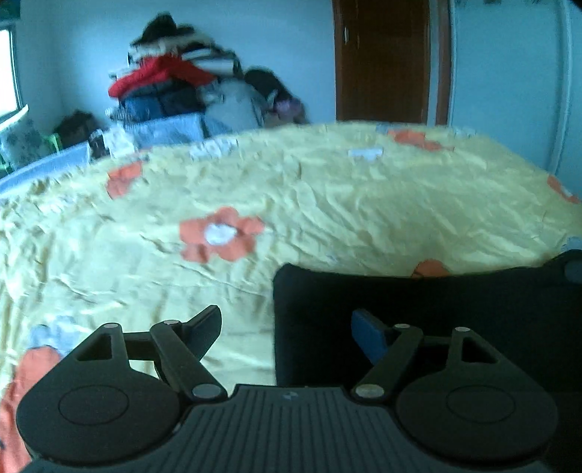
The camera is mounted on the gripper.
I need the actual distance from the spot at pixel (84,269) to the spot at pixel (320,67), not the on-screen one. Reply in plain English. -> Around 230.7 centimetres.
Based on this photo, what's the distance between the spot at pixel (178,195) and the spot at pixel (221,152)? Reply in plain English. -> I'd say 16.8 centimetres.
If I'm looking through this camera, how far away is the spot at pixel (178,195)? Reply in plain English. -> Estimated at 35.9 centimetres.
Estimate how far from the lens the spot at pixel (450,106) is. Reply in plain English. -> I'd estimate 116.3 centimetres.
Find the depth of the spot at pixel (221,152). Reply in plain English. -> 49.1 centimetres from the camera.
